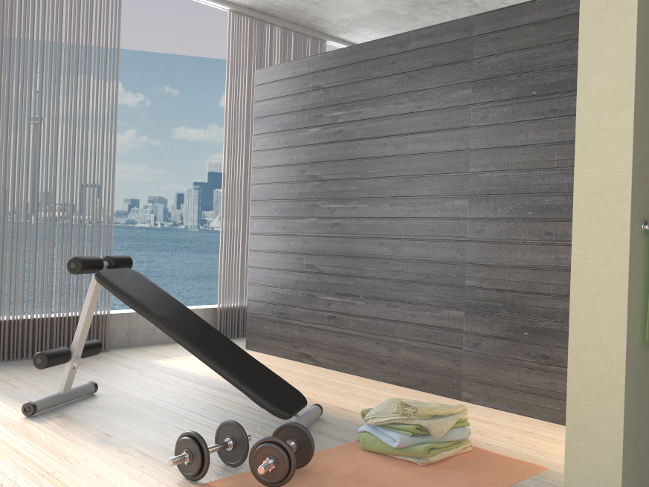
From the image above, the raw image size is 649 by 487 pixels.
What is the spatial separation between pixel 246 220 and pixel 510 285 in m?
2.76

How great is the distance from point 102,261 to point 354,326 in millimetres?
1690

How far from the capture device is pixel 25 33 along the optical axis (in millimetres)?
4395

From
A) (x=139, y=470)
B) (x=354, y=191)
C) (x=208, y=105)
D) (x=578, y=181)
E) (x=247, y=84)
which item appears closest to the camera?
(x=578, y=181)

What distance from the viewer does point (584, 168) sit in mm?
2240

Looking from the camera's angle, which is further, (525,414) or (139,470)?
(525,414)

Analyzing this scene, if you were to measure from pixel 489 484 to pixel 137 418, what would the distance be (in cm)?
164

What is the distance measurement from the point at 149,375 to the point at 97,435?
1195mm

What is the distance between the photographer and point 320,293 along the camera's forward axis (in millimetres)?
4487

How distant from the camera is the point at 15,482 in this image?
2314 millimetres

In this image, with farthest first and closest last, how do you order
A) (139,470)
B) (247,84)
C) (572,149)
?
(247,84)
(572,149)
(139,470)

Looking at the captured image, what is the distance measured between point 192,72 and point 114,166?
1191 inches

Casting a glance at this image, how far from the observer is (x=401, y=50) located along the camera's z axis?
4.00m

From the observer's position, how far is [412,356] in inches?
153

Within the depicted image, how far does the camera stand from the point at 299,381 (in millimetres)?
4025

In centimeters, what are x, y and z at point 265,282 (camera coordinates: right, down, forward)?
(-44, 29, 492)

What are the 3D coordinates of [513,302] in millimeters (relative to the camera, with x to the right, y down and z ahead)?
(984, 306, 3412)

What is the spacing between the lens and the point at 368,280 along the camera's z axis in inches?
164

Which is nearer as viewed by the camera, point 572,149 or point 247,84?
point 572,149

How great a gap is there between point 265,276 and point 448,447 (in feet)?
8.26

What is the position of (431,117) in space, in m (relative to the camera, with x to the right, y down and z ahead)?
(0.63, -0.74, 3.82)

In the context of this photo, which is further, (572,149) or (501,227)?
(501,227)

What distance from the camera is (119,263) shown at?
3.35m
